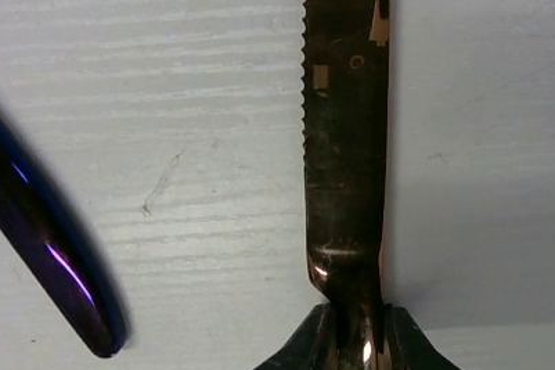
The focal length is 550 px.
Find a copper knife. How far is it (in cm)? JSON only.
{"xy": [348, 119], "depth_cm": 11.8}
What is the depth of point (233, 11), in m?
0.115
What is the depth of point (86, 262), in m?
0.145
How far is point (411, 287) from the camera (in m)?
0.143
